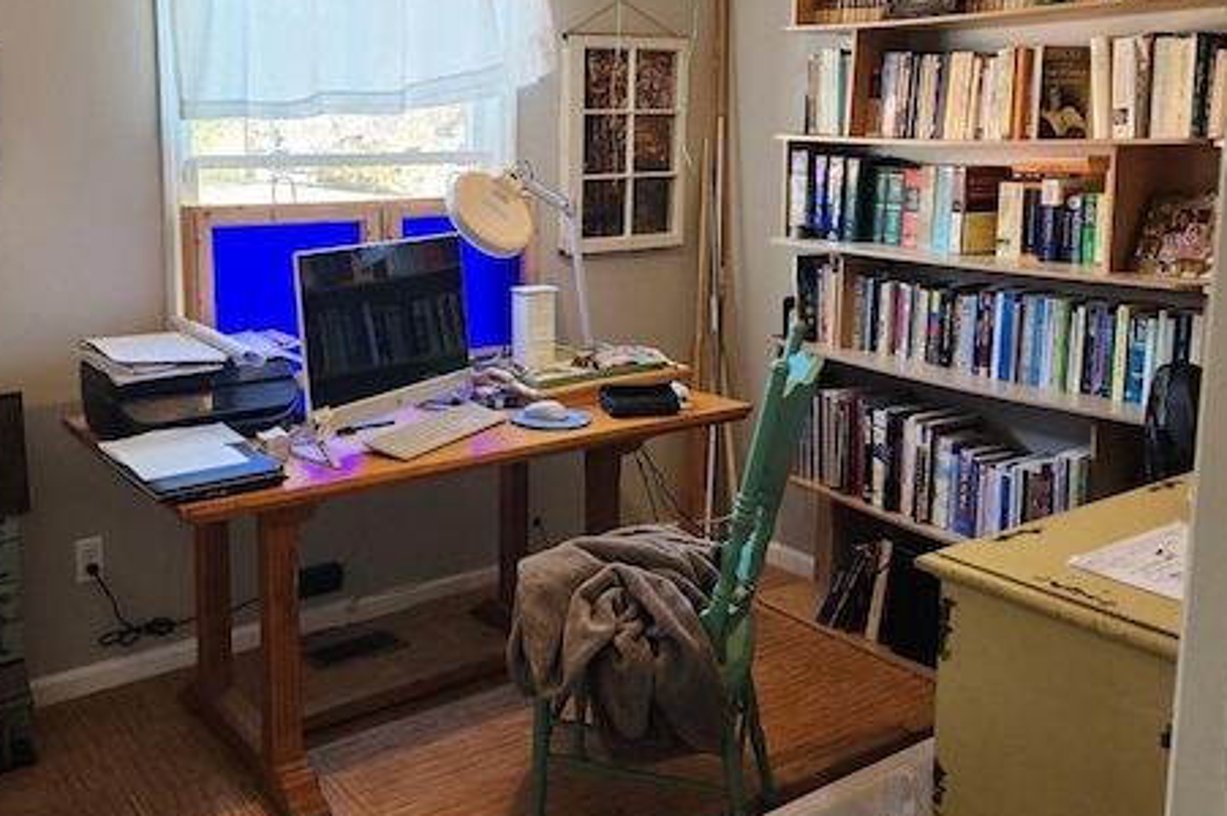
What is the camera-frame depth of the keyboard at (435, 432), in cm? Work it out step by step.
Edges: (374, 455), (492, 409)
Actual size across the line of sight ≈ 29.7 cm
Size in the image = √((492 - 374)² + (455 - 409)²) = 127 px
Focal length ≈ 1190 px
Distance = focal length × actual size / size in the image = 1190 × 29.7 / 127 = 278.3 cm
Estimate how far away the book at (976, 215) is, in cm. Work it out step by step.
Edges: (982, 165), (971, 254)
Actual size across the line of sight ≈ 24.2 cm
Size in the image = √((982 - 971)² + (254 - 165)²) = 90 px
Distance = focal length × actual size / size in the image = 1190 × 24.2 / 90 = 320.0 cm
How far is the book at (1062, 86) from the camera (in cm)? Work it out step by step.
Edges: (1064, 45), (1061, 139)
Actual size across the line of sight ≈ 23.8 cm
Size in the image = √((1064 - 1061)² + (139 - 45)²) = 94 px
Distance = focal length × actual size / size in the image = 1190 × 23.8 / 94 = 301.3 cm
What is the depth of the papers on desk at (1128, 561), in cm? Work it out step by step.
Edges: (1067, 563), (1186, 563)
Actual size across the line of sight ≈ 13.2 cm
Size in the image = 1186 - 1067 = 119 px
Distance = focal length × actual size / size in the image = 1190 × 13.2 / 119 = 132.0 cm
